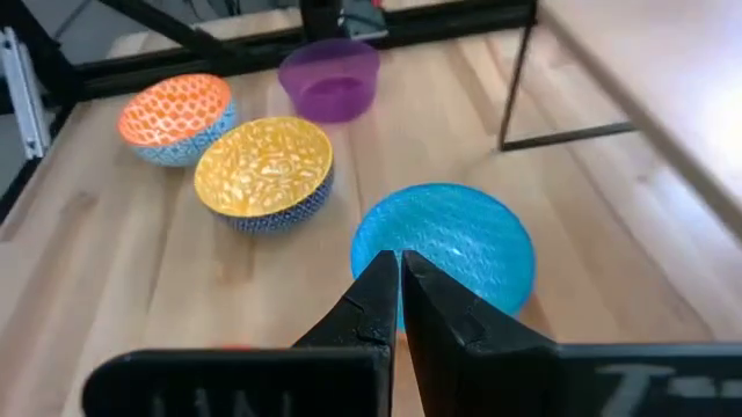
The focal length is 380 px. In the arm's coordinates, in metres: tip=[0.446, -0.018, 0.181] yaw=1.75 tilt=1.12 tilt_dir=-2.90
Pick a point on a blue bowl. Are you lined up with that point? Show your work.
Blue bowl: at (446, 236)
Going straight down, the gripper lands: below the image
Gap right in the image ≈ 0.030 m
Gap up in the image ≈ 0.111 m
Image right, in the arm's axes = (cos(yaw), sin(yaw)) = (cos(1.75), sin(1.75)) = (-0.178, 0.984)
Image up, in the arm's axes = (-sin(yaw), cos(yaw)) = (-0.984, -0.178)
Move = gap right × image right + gap up × image up = 0.030 × (-0.178, 0.984) + 0.111 × (-0.984, -0.178) = (-0.115, 0.010) m
Goal = tip + move = (0.446, -0.018) + (-0.115, 0.010) = (0.331, -0.008) m
Distance to move = √((-0.115)² + 0.010²) = 0.115 m
Lined up (within 0.02 m)? 0.115 ≥ 0.02, so no
